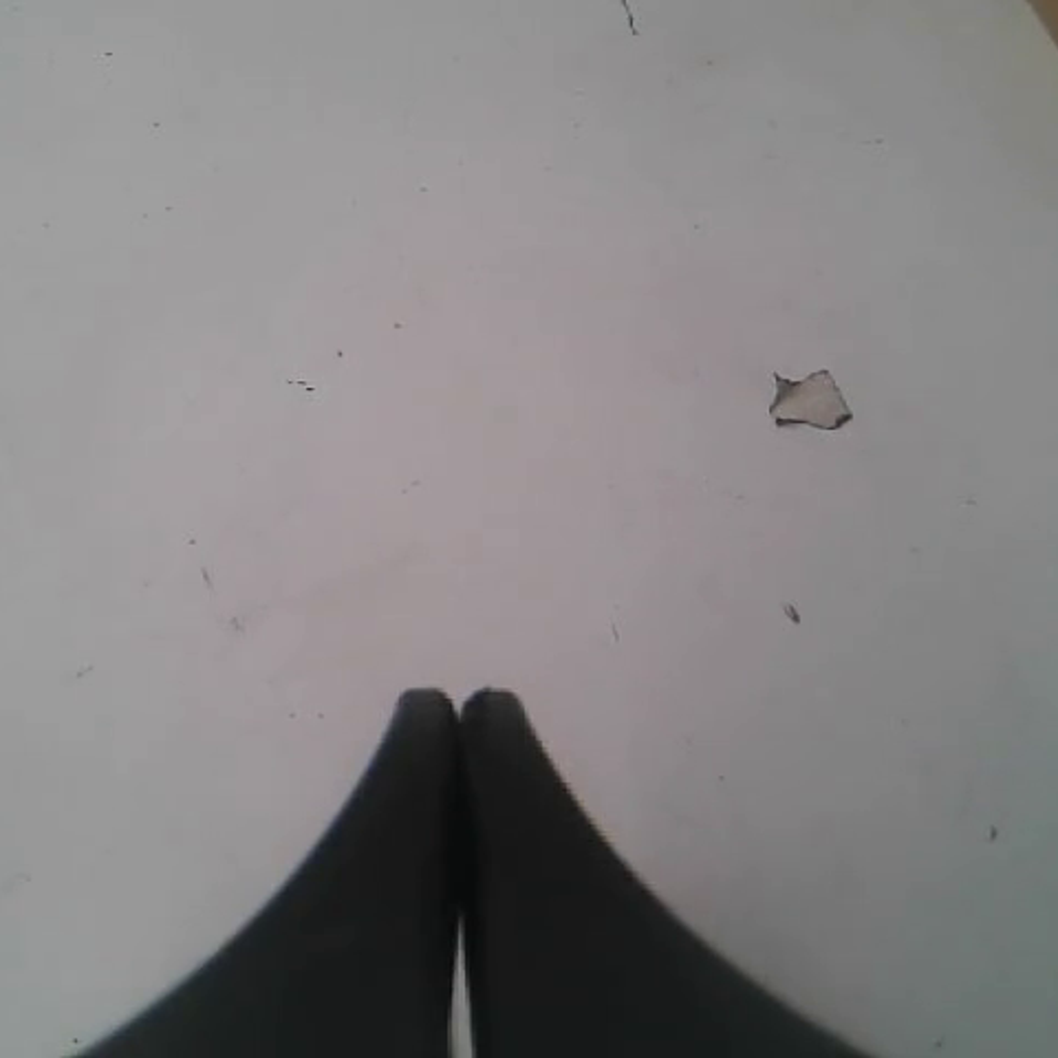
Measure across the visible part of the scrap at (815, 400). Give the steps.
Physical size ≈ 1.9 cm
Opposite edges: (772, 400), (845, 400)
Apparent size = 845 − 772 = 73 px
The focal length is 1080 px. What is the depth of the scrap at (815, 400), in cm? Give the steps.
Distance = focal length × physical size / apparent size = 1080 × 1.9 / 73 = 28.1 cm
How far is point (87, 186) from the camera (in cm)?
37.9
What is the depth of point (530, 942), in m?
0.071
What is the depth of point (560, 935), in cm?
7.2
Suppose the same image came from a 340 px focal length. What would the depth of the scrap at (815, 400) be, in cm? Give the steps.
Distance = focal length × physical size / apparent size = 340 × 1.9 / 73 = 8.8 cm
